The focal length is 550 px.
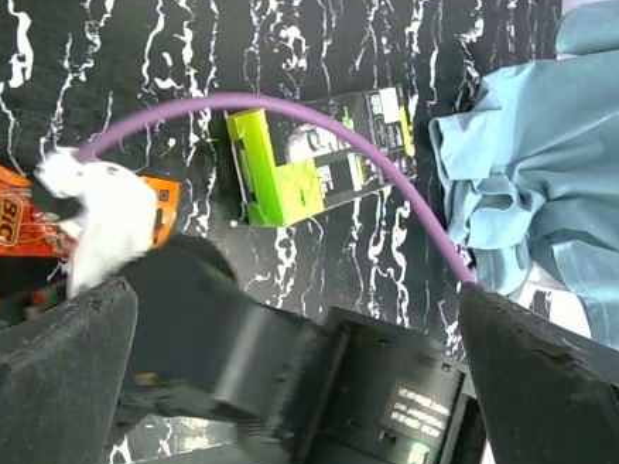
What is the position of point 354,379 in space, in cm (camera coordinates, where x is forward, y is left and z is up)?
(22.9, -1.8, -6.1)

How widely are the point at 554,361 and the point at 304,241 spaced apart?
1.500ft

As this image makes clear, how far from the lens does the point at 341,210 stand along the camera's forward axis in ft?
1.91

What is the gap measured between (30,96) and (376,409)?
31.7cm

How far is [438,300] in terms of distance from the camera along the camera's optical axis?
701 millimetres

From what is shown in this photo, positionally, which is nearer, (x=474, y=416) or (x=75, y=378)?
(x=75, y=378)

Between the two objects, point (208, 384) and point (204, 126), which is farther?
point (204, 126)

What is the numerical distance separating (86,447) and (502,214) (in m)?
0.66

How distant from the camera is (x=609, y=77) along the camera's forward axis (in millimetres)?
699

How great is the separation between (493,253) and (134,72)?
1.654 feet

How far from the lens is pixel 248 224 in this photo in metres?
0.50

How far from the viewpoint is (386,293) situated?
0.63 metres

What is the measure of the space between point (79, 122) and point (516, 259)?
558 mm

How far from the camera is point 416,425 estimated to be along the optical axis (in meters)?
0.22

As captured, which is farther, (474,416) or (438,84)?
(438,84)

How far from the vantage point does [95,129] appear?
1.341 feet

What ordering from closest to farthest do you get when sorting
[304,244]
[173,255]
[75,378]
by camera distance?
[75,378] → [173,255] → [304,244]

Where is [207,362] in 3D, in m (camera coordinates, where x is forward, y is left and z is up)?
(0.180, 0.033, -0.042)

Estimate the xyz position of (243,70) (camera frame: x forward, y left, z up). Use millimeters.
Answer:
(496, 60, 147)

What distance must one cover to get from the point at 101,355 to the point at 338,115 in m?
0.41

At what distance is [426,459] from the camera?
21.8cm

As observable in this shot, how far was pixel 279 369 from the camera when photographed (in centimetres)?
21.4

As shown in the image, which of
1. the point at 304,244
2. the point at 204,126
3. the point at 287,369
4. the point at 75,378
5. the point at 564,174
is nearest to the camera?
the point at 75,378
